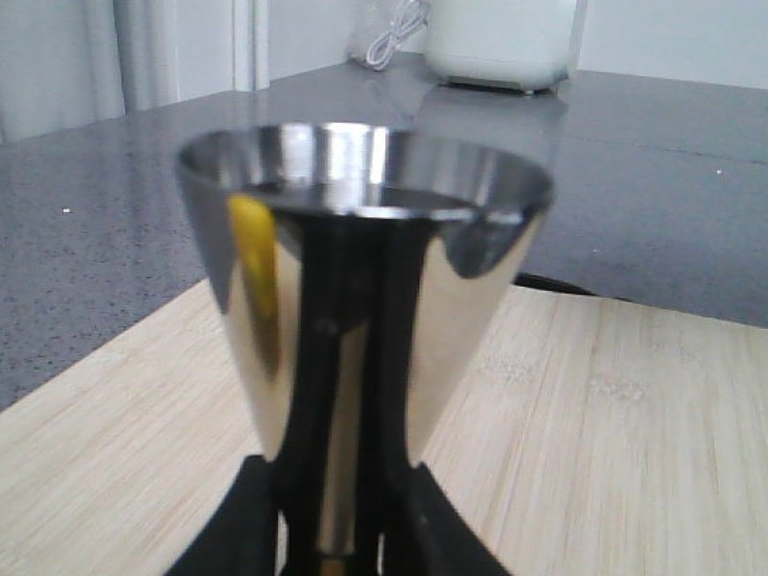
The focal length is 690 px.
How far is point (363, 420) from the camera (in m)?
0.079
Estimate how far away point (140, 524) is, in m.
0.191
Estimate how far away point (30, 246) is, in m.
0.406
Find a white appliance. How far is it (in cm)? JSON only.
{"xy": [492, 43], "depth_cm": 93.1}
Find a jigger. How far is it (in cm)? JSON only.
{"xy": [362, 247], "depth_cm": 6.5}
